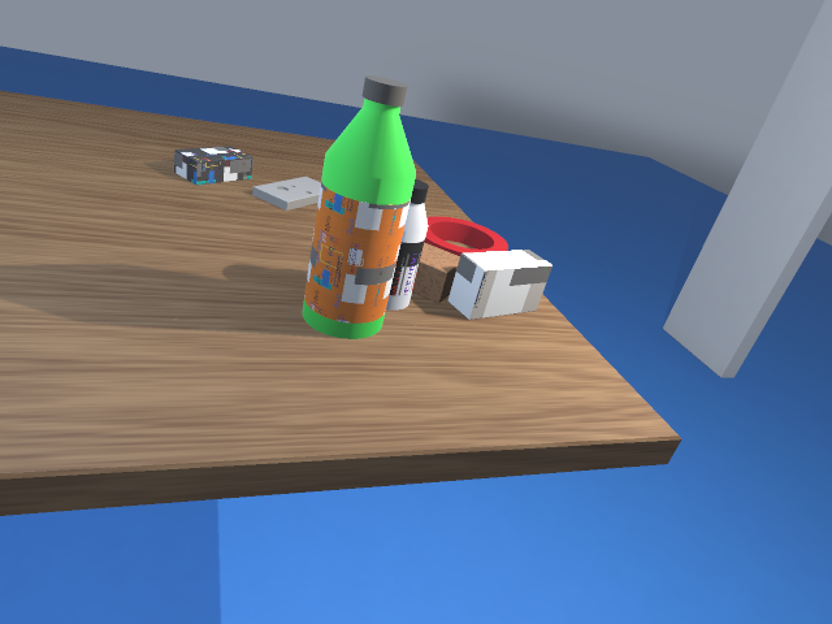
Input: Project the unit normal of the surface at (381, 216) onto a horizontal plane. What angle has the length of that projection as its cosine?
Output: about 0°
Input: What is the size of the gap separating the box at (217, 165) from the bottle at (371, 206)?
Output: about 27.9 centimetres
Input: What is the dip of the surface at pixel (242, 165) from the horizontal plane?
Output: about 90°
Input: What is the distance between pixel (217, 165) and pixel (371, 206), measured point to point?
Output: about 36.3 centimetres
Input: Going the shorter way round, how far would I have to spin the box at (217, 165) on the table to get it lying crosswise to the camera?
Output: about 53°
